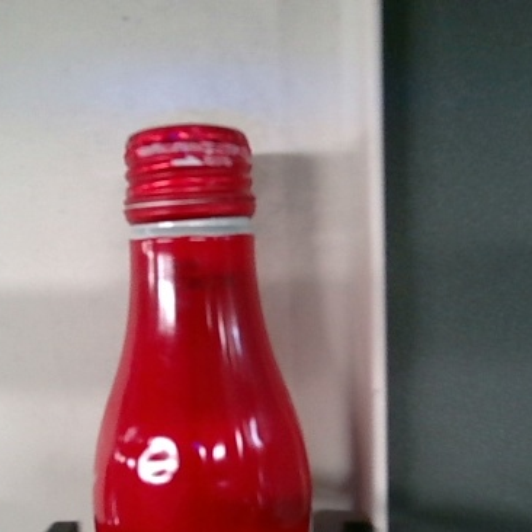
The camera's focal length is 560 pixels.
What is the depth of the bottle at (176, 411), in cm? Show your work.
Real size: about 4.4 cm
Edge pixels: (106, 411), (294, 411)
Apparent size = 294 - 106 = 188 px
Distance = focal length * real size / apparent size = 560 * 4.4 / 188 = 13.1 cm
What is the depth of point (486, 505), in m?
0.154
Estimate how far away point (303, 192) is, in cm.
14.9
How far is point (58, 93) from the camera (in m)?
0.158
